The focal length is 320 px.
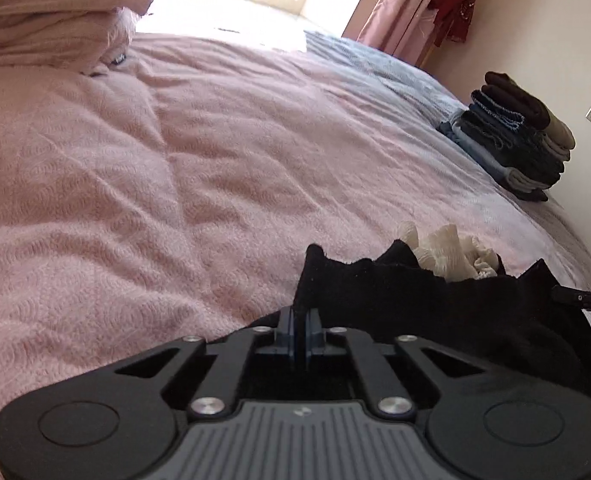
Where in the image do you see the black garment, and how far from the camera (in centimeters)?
[418,294], 18.8 centimeters

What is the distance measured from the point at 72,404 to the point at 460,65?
2302mm

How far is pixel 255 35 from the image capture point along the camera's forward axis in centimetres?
61.3

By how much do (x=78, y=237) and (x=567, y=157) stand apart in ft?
3.084

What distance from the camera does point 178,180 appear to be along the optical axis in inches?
9.02

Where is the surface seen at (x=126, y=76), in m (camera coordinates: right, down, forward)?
(-0.203, -0.195, 0.310)

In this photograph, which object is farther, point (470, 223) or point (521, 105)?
point (521, 105)

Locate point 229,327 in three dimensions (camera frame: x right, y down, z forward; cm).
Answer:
(-3.4, 4.5, 16.1)

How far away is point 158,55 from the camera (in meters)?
0.381

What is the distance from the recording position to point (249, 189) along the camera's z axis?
9.68 inches

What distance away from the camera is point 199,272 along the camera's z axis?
180 mm

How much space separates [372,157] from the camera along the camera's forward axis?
369 millimetres

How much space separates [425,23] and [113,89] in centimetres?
192.1

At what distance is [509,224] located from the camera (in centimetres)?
39.6

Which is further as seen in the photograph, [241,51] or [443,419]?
[241,51]

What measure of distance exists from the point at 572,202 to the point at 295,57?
1.604 m

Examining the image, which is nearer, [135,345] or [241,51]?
[135,345]

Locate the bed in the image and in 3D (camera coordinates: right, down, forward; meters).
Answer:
(139, 179), at (-0.114, -0.045, 0.213)

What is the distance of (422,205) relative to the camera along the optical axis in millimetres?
332
